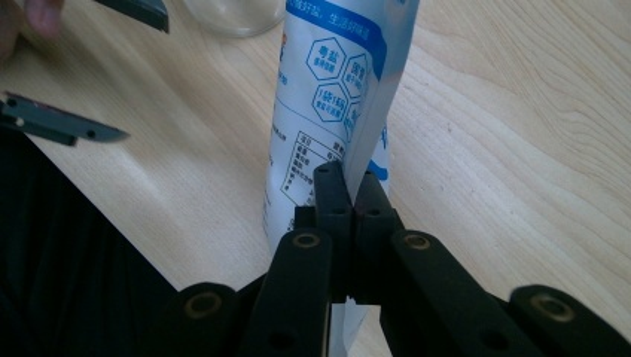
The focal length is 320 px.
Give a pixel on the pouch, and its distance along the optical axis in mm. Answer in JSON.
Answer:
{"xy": [328, 95], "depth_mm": 124}

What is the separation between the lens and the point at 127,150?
0.22m

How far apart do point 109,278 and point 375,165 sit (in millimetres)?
220

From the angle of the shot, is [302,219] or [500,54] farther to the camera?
[500,54]

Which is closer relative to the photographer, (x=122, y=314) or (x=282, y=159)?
(x=282, y=159)

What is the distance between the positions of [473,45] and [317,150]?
6.66 inches

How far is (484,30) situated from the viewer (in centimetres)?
23.2

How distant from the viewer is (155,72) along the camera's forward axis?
220 mm

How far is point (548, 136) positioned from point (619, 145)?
0.180 feet

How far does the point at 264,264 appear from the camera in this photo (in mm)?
225

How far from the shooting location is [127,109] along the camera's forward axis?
0.22 meters

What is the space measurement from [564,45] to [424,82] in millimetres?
109

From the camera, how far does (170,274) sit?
0.22 m

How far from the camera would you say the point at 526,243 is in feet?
0.77

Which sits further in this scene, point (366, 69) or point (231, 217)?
point (231, 217)

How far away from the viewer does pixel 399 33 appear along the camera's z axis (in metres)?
0.09

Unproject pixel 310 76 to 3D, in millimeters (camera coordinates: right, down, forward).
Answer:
(-2, -39, 124)

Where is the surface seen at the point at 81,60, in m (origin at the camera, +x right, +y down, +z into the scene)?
(-0.159, -0.080, 0.218)
